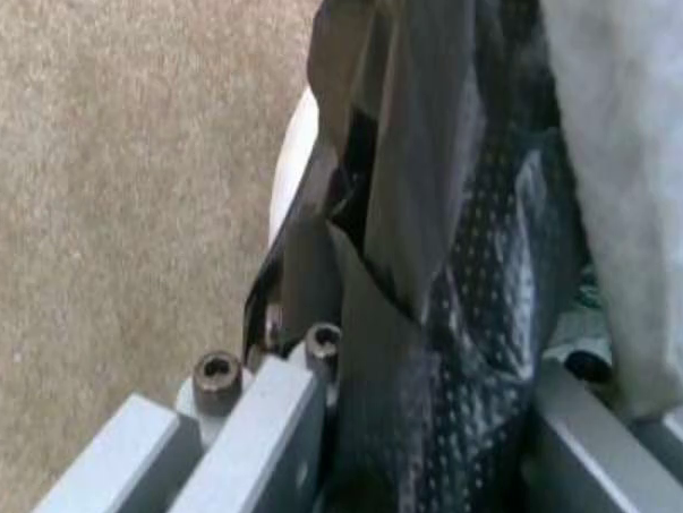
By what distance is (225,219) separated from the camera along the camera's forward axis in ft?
1.251

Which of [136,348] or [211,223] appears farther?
[211,223]

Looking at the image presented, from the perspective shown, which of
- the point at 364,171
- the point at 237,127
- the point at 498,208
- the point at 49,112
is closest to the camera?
the point at 498,208

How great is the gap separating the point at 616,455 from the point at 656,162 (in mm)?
29

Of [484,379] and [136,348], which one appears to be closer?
[484,379]

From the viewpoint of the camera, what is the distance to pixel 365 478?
0.081 m

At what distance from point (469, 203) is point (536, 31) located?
18 mm

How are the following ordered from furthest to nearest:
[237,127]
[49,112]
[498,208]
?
[237,127], [49,112], [498,208]

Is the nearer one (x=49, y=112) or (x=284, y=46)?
(x=49, y=112)

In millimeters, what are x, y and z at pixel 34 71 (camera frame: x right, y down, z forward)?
(-199, -90, 341)

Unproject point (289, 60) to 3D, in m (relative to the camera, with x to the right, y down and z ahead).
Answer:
(-0.041, -0.114, 0.419)

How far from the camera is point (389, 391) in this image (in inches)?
3.03

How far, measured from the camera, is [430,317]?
7.3 cm

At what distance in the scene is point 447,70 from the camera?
0.237 ft

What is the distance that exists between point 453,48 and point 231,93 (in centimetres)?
34.5

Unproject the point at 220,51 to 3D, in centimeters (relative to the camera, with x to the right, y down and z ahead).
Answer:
(-8.9, -11.4, 39.6)

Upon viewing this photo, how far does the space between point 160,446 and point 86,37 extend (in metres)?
0.344

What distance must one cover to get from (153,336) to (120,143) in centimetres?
9.9

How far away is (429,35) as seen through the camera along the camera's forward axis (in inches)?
3.00

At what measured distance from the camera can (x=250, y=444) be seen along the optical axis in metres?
0.075

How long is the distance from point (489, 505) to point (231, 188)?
329 mm

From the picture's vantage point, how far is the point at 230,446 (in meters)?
0.075

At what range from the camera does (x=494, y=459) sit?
0.076 meters
